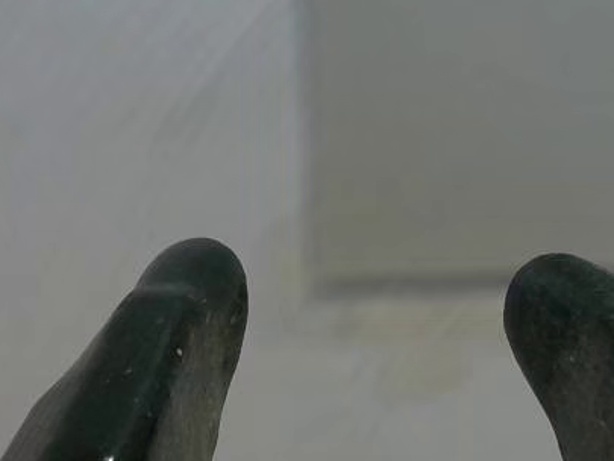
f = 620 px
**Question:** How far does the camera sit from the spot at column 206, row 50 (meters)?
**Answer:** 0.214 m

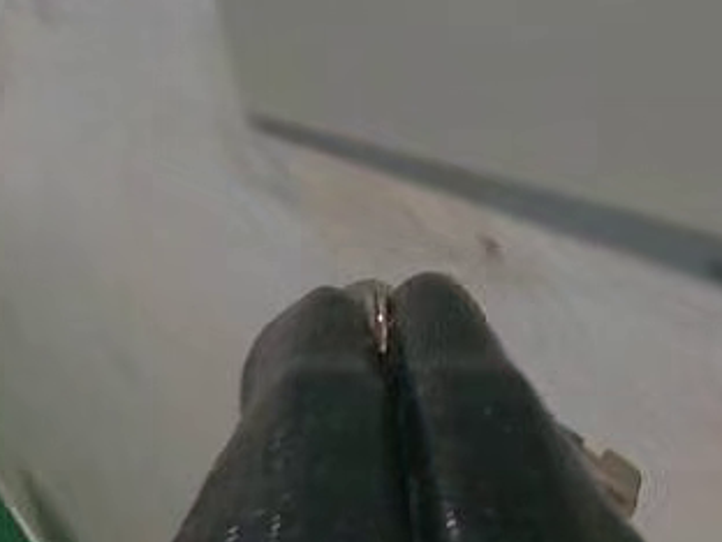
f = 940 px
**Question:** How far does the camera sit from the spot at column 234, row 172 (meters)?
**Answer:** 0.320 m

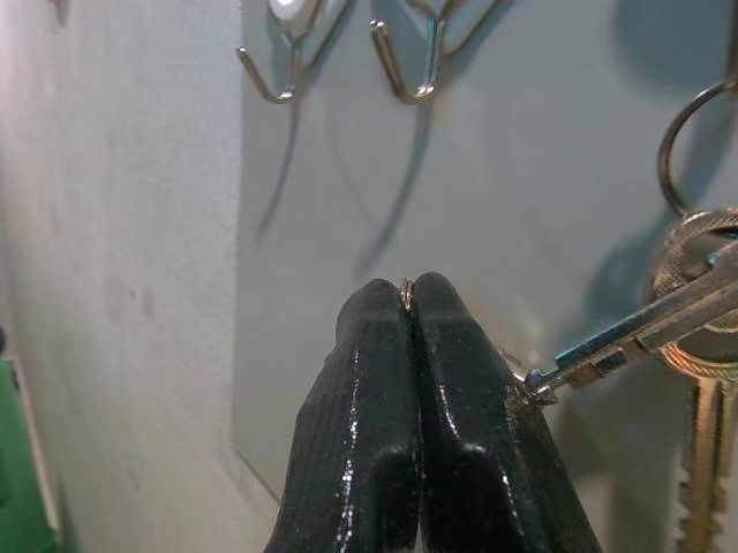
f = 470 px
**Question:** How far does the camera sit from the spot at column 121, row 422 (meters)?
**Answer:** 0.496 m

